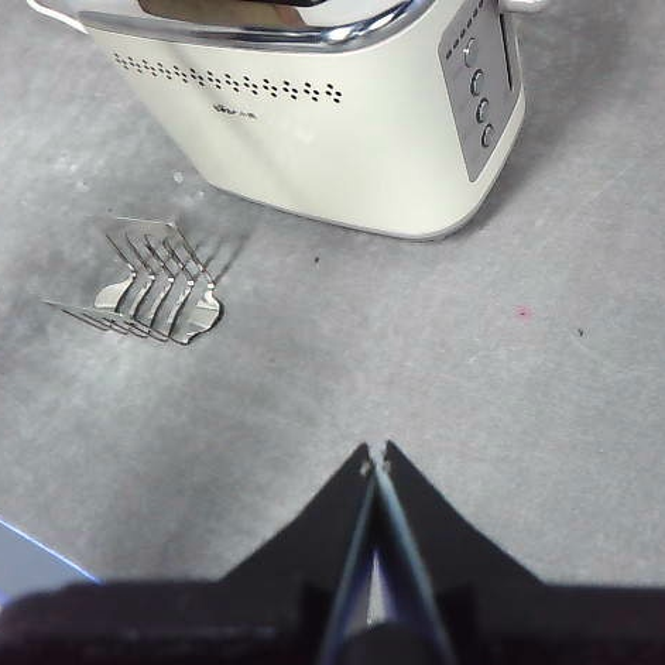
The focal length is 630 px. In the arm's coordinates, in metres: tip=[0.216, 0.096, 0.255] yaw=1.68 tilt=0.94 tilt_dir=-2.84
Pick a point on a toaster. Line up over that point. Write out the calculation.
Toaster: at (339, 127)
Spot straight below the gripper: (490, 636)
Error right in the picture ≈ -0.051 m
Error up in the picture ≈ 0.240 m
Picture right, in the arm's axes = (cos(yaw), sin(yaw)) = (cos(1.68), sin(1.68)) = (-0.109, 0.994)
Picture up, in the arm's axes = (-sin(yaw), cos(yaw)) = (-0.994, -0.109)
Move = error right × picture right + error up × picture up = -0.051 × (-0.109, 0.994) + 0.240 × (-0.994, -0.109) = (-0.233, -0.077) m
Target = tip + move = (0.216, 0.096) + (-0.233, -0.077) = (-0.017, 0.019) m
Distance to move = √((-0.233)² + (-0.077)²) = 0.245 m
Lined up to begin with (within 0.02 m)? 0.245 ≥ 0.02, so no
